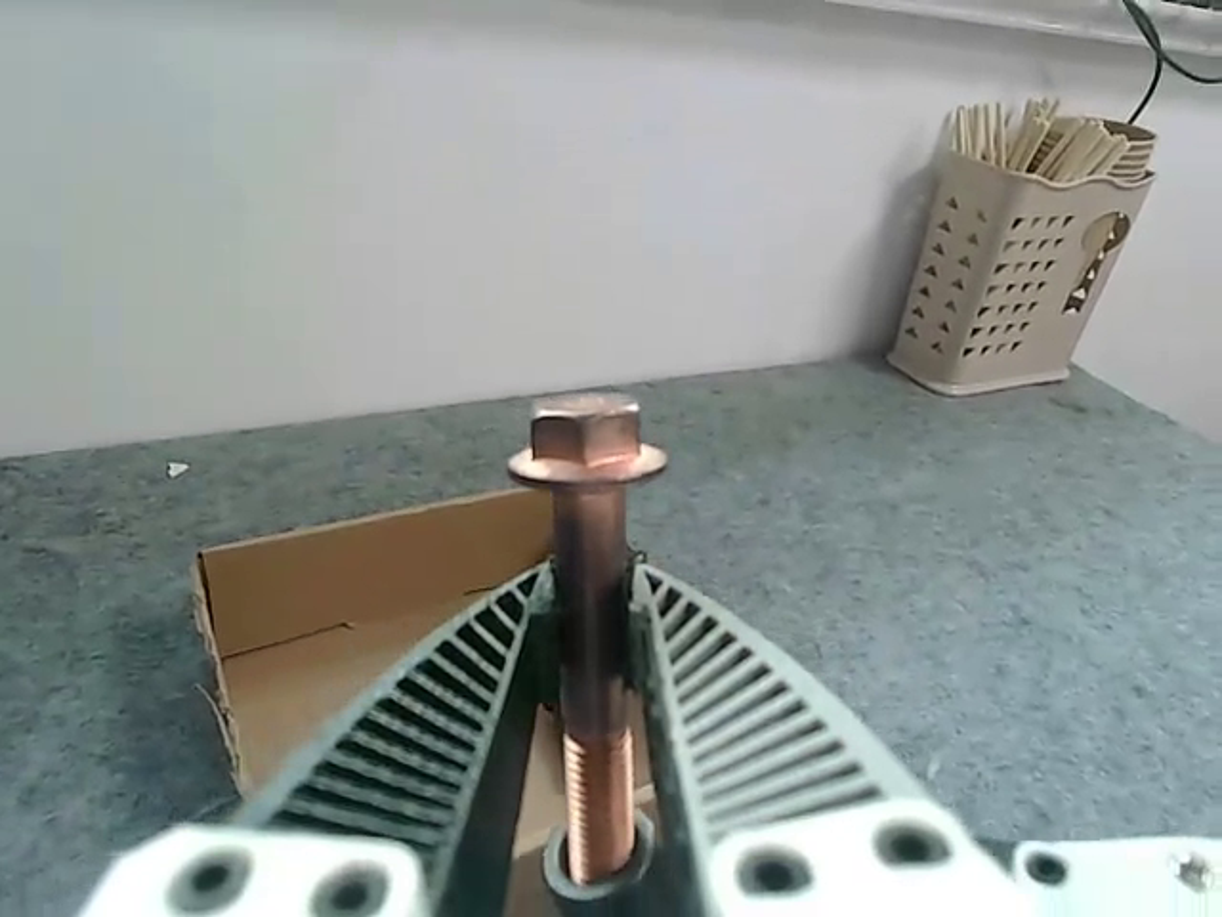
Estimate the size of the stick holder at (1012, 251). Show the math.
Real size ≈ 15.3 cm
Edge pixels: (985, 390), (1046, 181)
Size in the image = √((1046 − 985)² + (390 − 181)²) = 218 px
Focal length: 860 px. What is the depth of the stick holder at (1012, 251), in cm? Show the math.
Distance = focal length × real size / size in the image = 860 × 15.3 / 218 = 60.4 cm
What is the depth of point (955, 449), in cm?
56.1
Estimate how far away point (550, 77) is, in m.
0.448
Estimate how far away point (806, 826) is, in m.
0.074
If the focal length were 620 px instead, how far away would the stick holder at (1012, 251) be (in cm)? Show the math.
Distance = focal length × real size / size in the image = 620 × 15.3 / 218 = 43.5 cm
